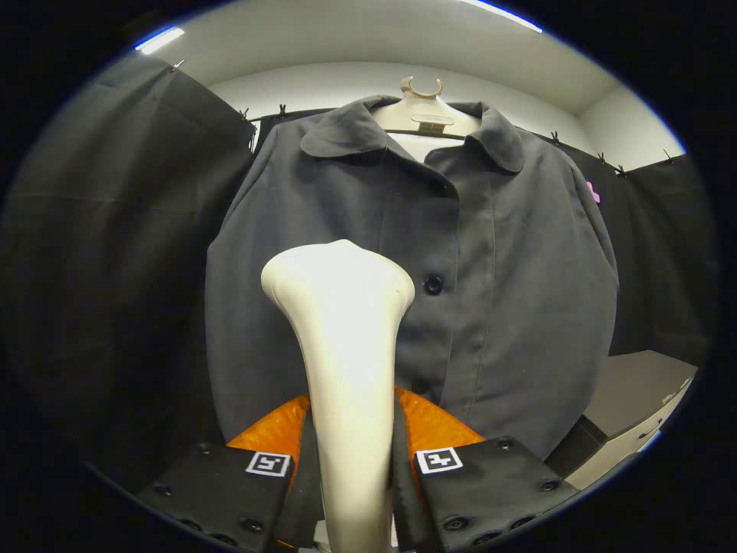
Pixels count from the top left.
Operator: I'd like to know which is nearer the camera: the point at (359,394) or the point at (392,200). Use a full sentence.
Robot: Looking at the point at (359,394) and the point at (392,200), what sits nearer the lens is the point at (359,394).
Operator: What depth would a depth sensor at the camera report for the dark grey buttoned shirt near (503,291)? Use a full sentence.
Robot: Relative to the camera, the dark grey buttoned shirt near (503,291) sits at a depth of 200 mm.
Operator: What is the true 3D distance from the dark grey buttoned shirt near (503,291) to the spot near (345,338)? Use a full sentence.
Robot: The 3D distance between the dark grey buttoned shirt near (503,291) and the spot near (345,338) comes to 157 mm.
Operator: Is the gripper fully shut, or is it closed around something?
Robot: Closed around a pale object
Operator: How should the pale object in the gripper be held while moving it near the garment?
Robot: Firmly, and moved slowly
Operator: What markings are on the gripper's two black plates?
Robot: Each plate has a square black-and-white marker on it.
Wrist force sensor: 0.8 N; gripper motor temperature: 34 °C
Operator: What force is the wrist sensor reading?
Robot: 0.8 N
